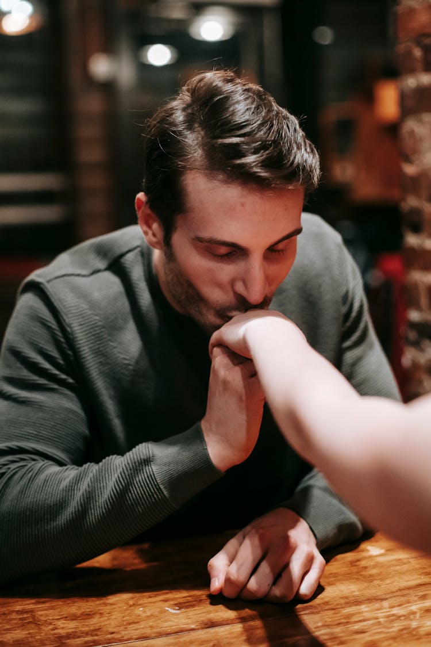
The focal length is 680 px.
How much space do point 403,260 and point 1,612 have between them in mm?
1333

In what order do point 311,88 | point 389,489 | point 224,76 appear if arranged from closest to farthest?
1. point 389,489
2. point 224,76
3. point 311,88

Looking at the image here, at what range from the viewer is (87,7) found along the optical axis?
5035 mm

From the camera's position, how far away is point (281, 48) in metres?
5.35

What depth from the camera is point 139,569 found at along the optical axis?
1.08m

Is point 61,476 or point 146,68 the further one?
point 146,68

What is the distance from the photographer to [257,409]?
3.28 feet

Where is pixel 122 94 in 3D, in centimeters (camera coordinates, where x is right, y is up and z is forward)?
(-70, 172, 511)

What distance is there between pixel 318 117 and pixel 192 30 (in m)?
1.21

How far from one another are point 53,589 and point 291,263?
0.63 m

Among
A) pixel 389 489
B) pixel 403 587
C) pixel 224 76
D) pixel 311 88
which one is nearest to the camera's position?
pixel 389 489

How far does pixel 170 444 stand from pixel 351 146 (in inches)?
223

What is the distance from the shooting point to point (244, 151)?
104 centimetres

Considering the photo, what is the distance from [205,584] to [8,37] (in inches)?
203

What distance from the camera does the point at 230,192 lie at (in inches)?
40.6

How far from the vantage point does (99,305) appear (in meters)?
1.25

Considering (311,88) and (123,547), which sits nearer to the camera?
(123,547)

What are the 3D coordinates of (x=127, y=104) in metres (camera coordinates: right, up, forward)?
(-0.66, 1.65, 5.13)

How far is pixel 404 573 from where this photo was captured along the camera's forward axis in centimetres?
101

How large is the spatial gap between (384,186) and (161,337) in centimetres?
470

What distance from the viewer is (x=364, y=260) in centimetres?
277

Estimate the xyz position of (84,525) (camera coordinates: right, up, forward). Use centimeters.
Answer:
(-20, -31, 103)

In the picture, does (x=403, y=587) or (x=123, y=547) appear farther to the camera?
(x=123, y=547)
